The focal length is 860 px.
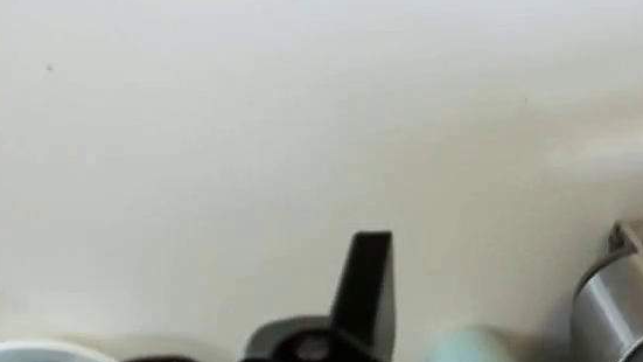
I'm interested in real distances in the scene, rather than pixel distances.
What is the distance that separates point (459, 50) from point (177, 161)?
172mm

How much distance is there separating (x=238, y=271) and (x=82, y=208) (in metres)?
0.099

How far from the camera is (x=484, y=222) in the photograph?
547 millimetres

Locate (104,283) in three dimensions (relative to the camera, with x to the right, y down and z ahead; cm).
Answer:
(-12.8, 6.1, 54.8)

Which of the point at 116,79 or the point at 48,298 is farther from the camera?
the point at 48,298

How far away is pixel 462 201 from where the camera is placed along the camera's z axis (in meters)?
0.538

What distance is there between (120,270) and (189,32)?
6.33 inches

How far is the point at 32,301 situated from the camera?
55.0cm

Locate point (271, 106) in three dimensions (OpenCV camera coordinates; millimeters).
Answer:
(-27, -42, 493)

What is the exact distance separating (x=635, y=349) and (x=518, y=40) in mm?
188

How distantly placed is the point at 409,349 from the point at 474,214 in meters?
0.117

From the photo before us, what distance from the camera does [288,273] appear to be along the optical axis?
55.7cm

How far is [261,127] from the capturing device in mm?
500

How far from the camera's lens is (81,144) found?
497mm

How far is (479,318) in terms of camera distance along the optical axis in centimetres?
58.9

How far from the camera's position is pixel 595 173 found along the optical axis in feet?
1.752

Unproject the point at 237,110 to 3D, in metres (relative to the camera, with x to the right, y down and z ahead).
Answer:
(-0.046, -0.040, 0.494)

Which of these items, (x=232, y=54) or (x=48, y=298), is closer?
(x=232, y=54)

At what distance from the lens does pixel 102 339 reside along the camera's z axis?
1.870 feet

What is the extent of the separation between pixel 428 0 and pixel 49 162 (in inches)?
8.91
